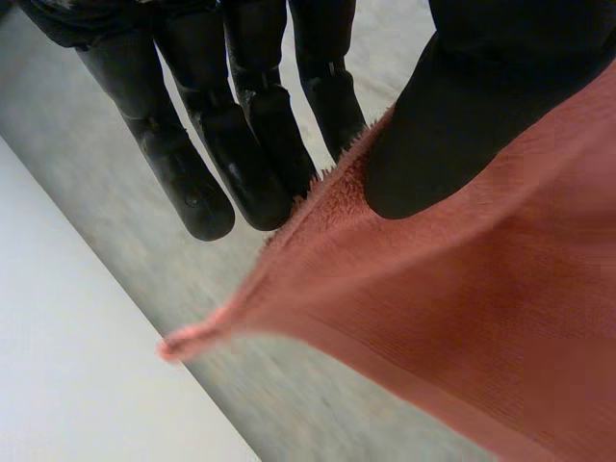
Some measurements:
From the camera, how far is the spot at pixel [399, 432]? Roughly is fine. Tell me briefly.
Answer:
Somewhere near 50 cm.
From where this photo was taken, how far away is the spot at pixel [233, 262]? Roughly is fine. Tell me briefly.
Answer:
Depth: 61 cm.
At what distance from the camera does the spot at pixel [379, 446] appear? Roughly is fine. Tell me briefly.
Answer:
Somewhere near 50 cm.
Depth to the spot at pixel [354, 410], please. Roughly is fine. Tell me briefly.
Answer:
Roughly 52 cm.
